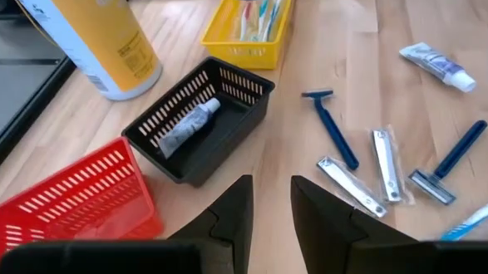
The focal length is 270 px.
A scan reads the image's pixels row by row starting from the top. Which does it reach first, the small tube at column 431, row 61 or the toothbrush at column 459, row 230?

The small tube

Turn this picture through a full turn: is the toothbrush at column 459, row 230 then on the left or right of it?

Right

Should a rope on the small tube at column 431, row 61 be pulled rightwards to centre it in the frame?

No

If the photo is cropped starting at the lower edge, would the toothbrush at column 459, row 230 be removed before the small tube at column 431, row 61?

Yes

